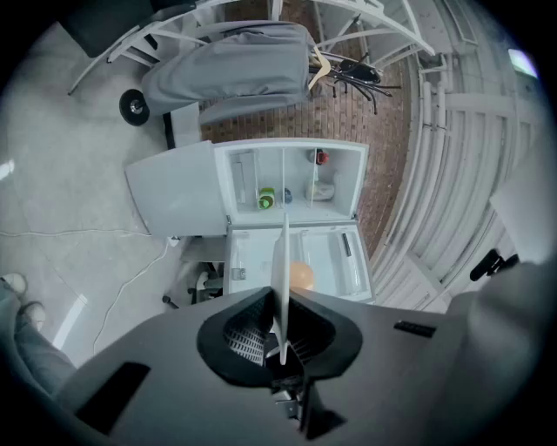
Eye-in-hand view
Of pixel (372,223) and pixel (306,240), the one in front from the camera's view is pixel (306,240).
Looking at pixel (218,166) and pixel (177,278), the camera sits closer to pixel (218,166).
Pixel (249,327) and pixel (306,240) are 64.0cm apart.
The camera sees pixel (249,327) at a depth of 7.2cm.
Pixel (392,236) appears at a camera distance of 139.8cm.
